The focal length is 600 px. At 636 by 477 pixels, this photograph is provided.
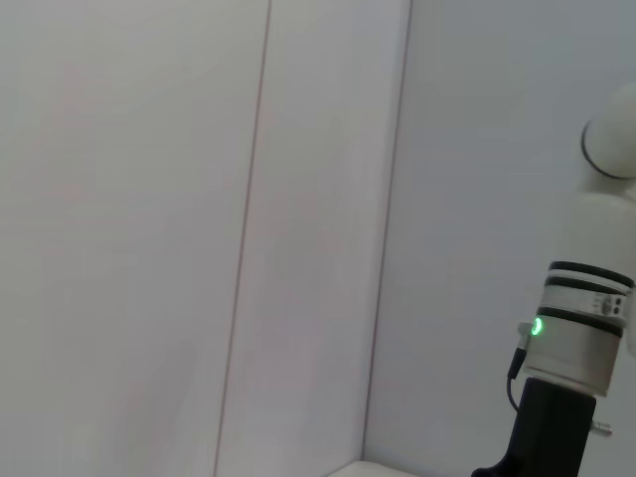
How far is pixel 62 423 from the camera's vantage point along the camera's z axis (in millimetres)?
462

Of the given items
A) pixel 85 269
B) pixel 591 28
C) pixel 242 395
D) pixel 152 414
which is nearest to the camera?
pixel 85 269

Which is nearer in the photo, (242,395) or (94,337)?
(94,337)

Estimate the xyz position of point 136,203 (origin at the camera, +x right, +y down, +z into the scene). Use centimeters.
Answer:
(-14.7, -3.3, 50.9)

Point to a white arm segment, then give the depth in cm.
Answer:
(581, 339), 49.3 cm

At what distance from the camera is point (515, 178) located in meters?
0.90

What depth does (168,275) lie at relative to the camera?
0.55 meters

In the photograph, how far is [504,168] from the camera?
90.6 centimetres

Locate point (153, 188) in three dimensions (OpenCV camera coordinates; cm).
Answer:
(-13.7, -4.7, 52.5)

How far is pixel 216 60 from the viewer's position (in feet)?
1.92

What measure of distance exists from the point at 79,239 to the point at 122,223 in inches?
1.71

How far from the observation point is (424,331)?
956 mm

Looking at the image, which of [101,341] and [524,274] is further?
[524,274]

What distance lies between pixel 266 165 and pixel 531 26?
1.612 feet

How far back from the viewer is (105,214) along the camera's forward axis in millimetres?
482

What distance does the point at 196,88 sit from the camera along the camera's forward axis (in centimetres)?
56.2

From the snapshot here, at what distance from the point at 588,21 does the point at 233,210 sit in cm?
59.5

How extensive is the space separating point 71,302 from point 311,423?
457 mm
